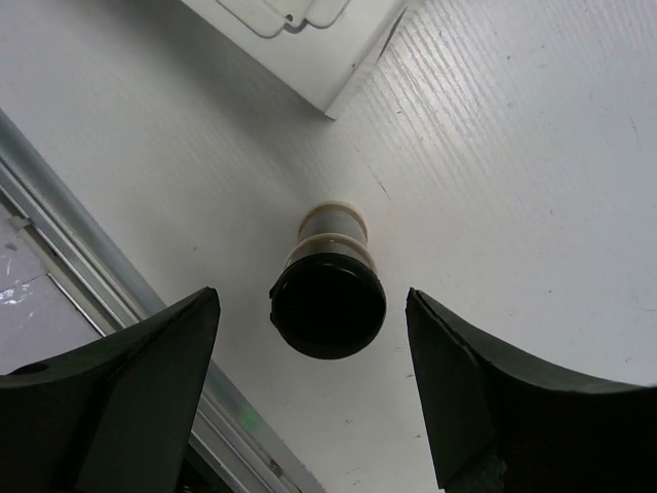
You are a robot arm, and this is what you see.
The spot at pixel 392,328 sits 0.259 metres from the camera.
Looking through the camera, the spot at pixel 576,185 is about 0.227 metres away.
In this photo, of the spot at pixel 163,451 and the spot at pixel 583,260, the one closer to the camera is the spot at pixel 163,451.
